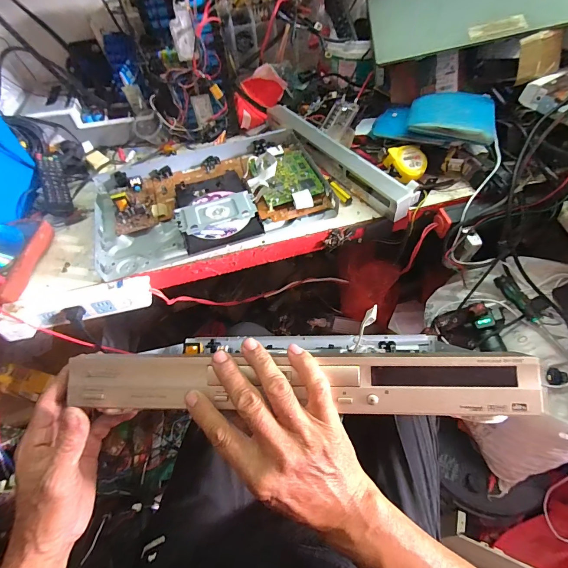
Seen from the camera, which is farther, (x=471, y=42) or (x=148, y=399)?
(x=471, y=42)

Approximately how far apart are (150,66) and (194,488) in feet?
2.43

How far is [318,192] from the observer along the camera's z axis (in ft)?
2.03

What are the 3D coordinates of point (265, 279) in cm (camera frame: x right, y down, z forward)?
(-5.0, -1.1, 91.2)

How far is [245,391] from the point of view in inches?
10.76

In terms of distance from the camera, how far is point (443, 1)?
0.73 meters

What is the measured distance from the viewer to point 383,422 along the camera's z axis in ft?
1.58

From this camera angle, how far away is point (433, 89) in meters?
0.67

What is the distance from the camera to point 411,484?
44.5 centimetres

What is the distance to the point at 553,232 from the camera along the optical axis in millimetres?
691

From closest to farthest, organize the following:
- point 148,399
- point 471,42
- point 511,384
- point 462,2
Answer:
point 511,384 → point 148,399 → point 471,42 → point 462,2

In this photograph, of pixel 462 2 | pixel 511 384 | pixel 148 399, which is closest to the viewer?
pixel 511 384

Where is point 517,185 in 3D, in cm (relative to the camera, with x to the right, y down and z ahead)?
(39.9, -16.9, 57.7)

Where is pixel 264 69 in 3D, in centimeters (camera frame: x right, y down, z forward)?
(-4.3, -47.1, 74.2)

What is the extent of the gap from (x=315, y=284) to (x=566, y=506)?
2.514ft

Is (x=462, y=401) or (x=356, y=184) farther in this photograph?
(x=356, y=184)

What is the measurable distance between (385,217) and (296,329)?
404 mm

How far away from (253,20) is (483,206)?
62.9 cm

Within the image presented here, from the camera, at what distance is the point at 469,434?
0.70 metres

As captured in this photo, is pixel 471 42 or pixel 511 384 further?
pixel 471 42

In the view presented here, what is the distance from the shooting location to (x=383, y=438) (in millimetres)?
476

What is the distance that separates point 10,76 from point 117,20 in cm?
26.5

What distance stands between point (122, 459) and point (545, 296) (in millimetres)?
940
